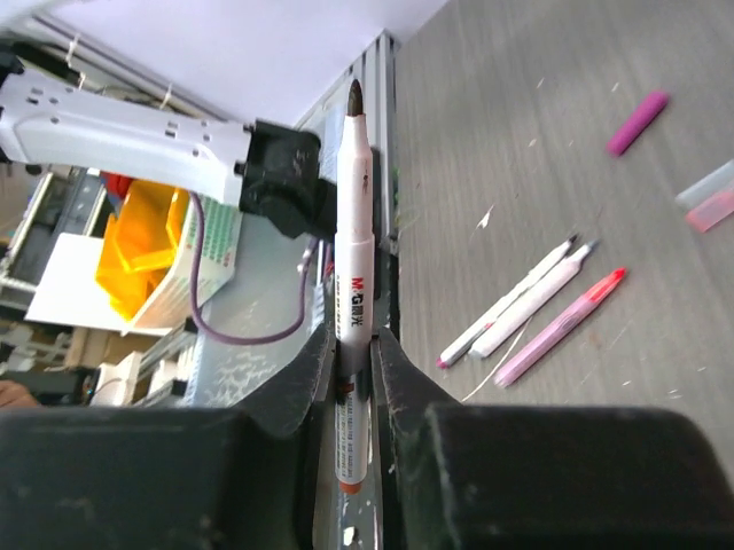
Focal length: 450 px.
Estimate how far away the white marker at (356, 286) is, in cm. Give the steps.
Physical span ≈ 1.0 cm
Edge pixels: (337, 286), (373, 287)
Apparent span = √((373 - 337)² + (287 - 286)²) = 36 px
Distance from the camera = focal length · physical span / apparent span = 450 · 1.0 / 36 = 12.5 cm
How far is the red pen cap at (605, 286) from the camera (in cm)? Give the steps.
Physical span ≈ 2.6 cm
Edge pixels: (590, 299), (625, 270)
Apparent span = √((625 - 590)² + (299 - 270)²) = 45 px
Distance from the camera = focal length · physical span / apparent span = 450 · 2.6 / 45 = 26.0 cm
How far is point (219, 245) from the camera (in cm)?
75.0
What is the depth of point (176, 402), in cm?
76.5
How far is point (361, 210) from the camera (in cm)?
11.8
